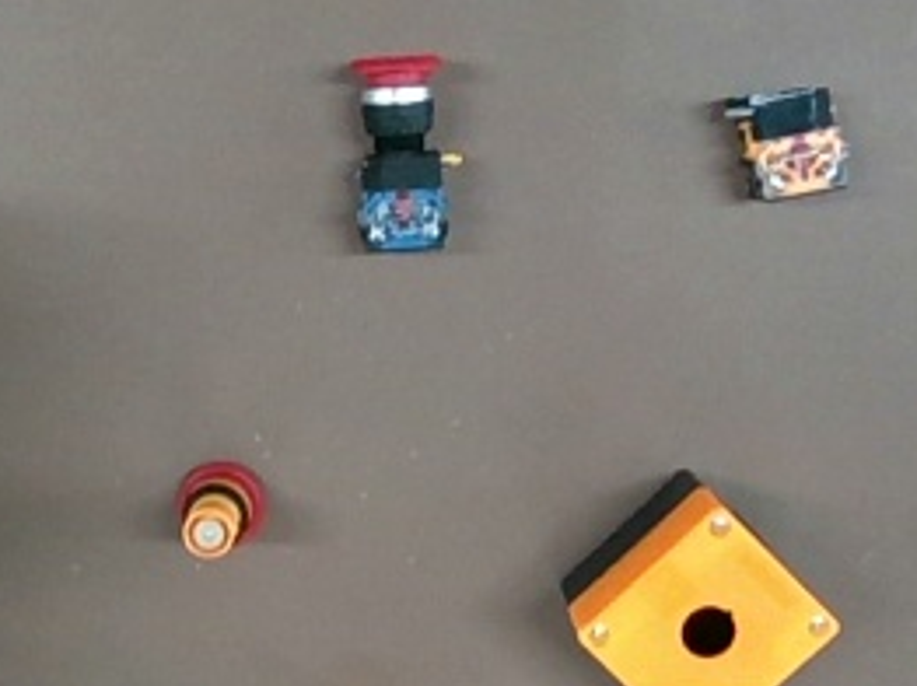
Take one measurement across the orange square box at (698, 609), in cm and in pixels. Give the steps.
True size ≈ 7.6 cm
Edge pixels: (625, 683), (761, 547)
Apparent size = √((761 - 625)² + (683 - 547)²) = 192 px
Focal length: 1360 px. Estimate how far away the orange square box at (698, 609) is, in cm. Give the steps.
Depth = focal length × true size / apparent size = 1360 × 7.6 / 192 = 53.8 cm
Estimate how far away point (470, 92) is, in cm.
56.5
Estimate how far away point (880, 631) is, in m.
0.596
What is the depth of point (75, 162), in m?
0.578
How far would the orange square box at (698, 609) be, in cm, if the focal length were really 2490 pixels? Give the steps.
Depth = focal length × true size / apparent size = 2490 × 7.6 / 192 = 98.6 cm
